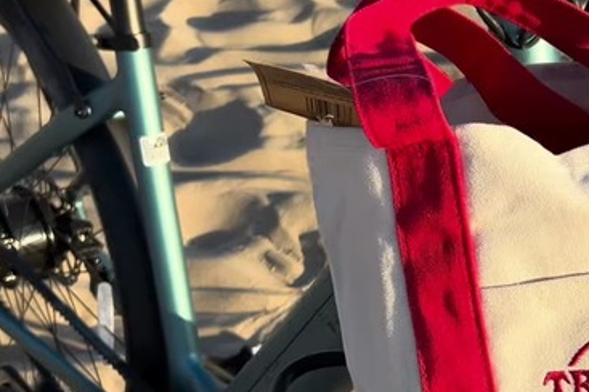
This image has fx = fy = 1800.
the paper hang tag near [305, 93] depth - 94.0 centimeters.
